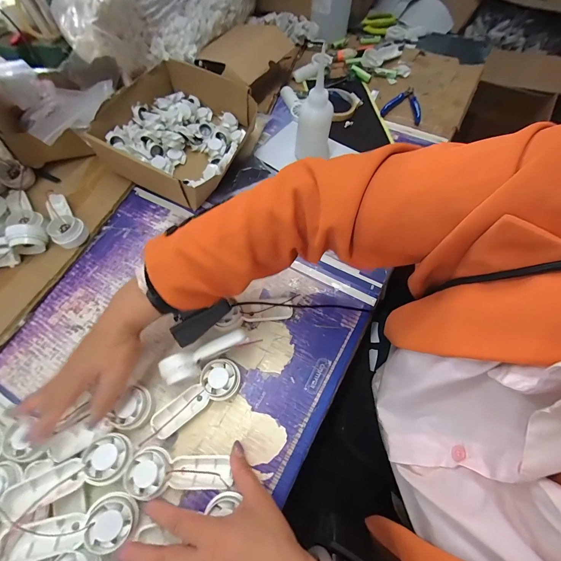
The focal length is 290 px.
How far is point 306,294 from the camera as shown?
42.1cm

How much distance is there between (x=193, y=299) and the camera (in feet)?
0.96

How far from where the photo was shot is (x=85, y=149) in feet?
1.63

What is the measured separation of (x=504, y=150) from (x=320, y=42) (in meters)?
0.72

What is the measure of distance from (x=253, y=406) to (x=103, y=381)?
0.17 m

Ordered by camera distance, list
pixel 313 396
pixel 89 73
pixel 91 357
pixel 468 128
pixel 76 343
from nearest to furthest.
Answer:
pixel 91 357 < pixel 313 396 < pixel 76 343 < pixel 89 73 < pixel 468 128

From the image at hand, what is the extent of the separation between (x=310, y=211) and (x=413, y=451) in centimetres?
22.9

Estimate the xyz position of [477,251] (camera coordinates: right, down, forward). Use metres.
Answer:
(0.139, -0.021, 0.204)

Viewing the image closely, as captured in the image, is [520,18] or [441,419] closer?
[441,419]

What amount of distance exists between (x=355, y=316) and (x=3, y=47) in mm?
933

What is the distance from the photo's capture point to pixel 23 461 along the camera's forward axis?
0.31 meters

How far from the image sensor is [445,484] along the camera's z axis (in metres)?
0.23

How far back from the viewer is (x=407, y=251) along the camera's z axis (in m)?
0.24

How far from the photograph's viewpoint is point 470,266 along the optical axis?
0.22m

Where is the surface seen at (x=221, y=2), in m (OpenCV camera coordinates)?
(-0.120, -0.567, 0.590)

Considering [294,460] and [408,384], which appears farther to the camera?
[294,460]

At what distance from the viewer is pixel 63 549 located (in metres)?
0.27

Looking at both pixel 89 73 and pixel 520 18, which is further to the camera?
pixel 520 18

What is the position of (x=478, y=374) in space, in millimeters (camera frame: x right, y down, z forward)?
(146, 69, 212)

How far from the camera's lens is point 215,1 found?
0.58 meters

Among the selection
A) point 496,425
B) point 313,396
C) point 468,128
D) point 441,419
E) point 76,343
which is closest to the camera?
point 496,425

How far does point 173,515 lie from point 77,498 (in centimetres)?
12.1

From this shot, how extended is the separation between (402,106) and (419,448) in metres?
0.64
